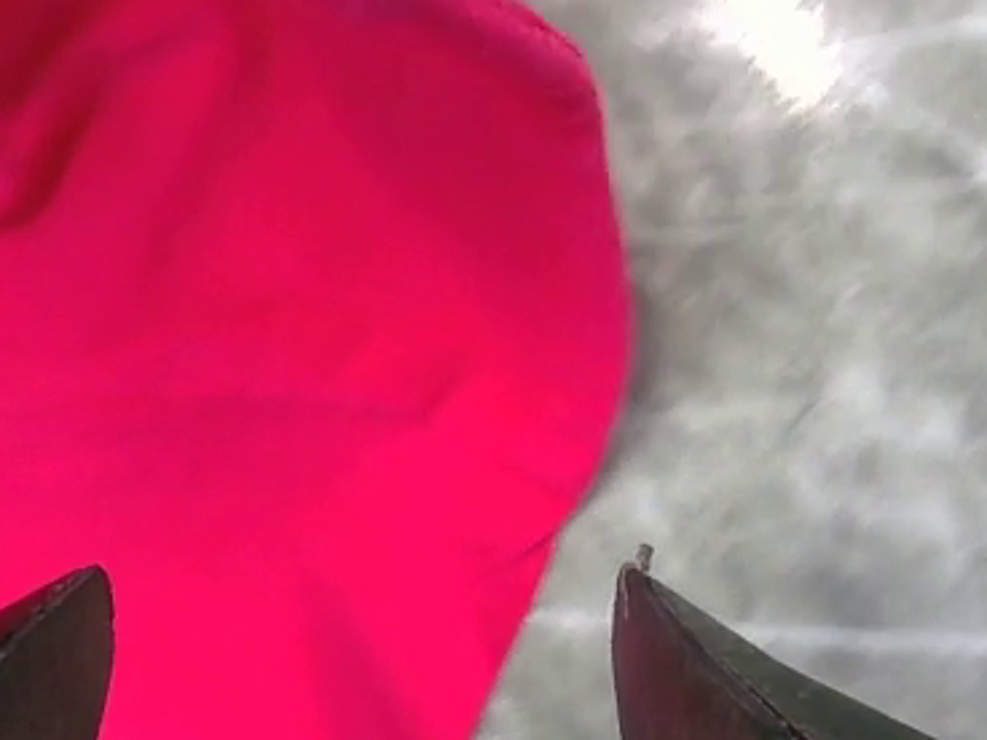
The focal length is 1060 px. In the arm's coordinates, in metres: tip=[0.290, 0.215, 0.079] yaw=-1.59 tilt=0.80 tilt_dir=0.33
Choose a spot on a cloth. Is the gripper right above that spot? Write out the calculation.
Cloth: at (25, 205)
Where the gripper would land: (474, 520)
Offset right in the image ≈ -0.093 m
Offset up in the image ≈ 0.062 m
Image right, in the arm's axes = (cos(yaw), sin(yaw)) = (cos(-1.59), sin(-1.59)) = (-0.019, -1.000)
Image up, in the arm's axes = (-sin(yaw), cos(yaw)) = (1.000, -0.019)
Move = offset right * image right + offset up * image up = -0.093 * (-0.019, -1.000) + 0.062 * (1.000, -0.019) = (0.064, 0.092) m
Goal = tip + move = (0.290, 0.215) + (0.064, 0.092) = (0.354, 0.307) m
Length of the move = sqrt(0.064^2 + 0.092^2) = 0.112 m
Lined up (within 0.02 m)? 0.112 >= 0.02, so no
